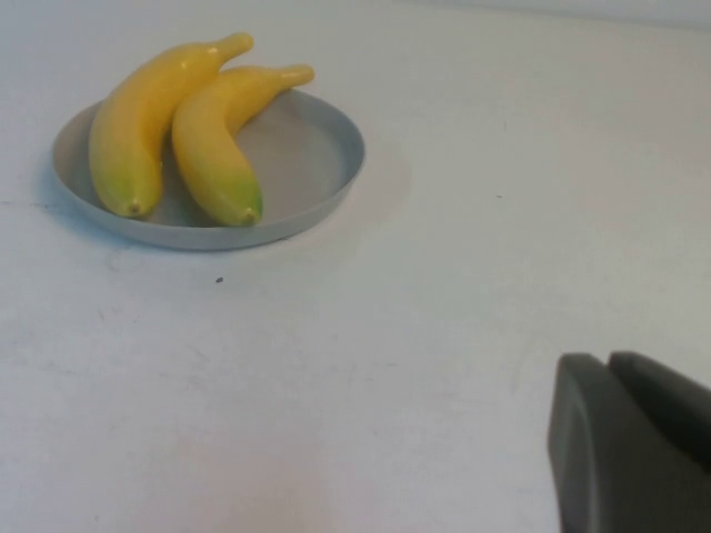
> Where along the depth axis is pixel x=448, y=292, counting from the camera? Answer in millimeters. Roughly is fine.
approximately 365 mm
> Which is more close to camera, pixel x=147, y=290 or pixel x=461, y=449?
pixel x=461, y=449
> how far away is pixel x=294, y=466 from the camera in this shot
Answer in millimeters. Roughly is fine.
approximately 276 mm
